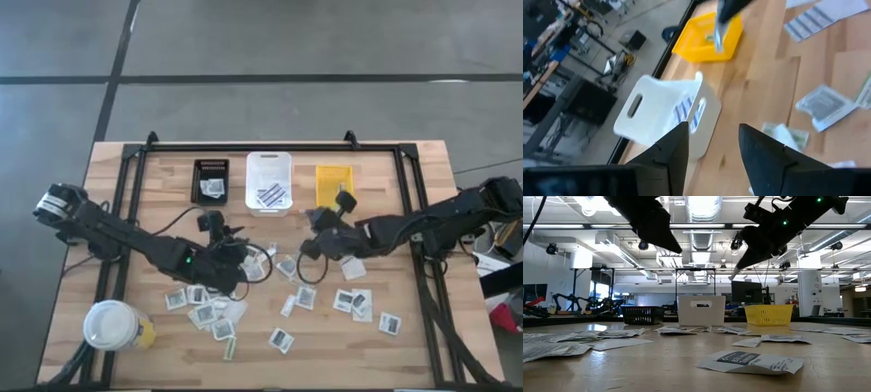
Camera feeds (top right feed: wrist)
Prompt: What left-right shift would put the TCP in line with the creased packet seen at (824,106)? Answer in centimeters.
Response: right by 15.5 cm

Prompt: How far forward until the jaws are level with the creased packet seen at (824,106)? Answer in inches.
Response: 4.6 in

